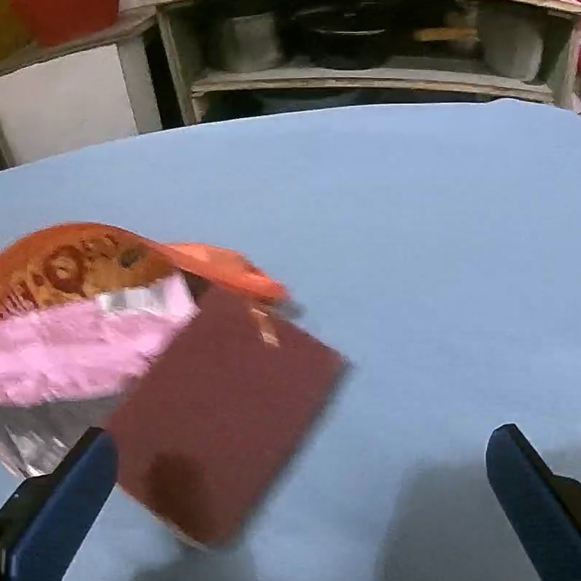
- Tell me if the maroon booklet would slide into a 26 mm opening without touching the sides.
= no
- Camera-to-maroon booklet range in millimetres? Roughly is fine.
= 145
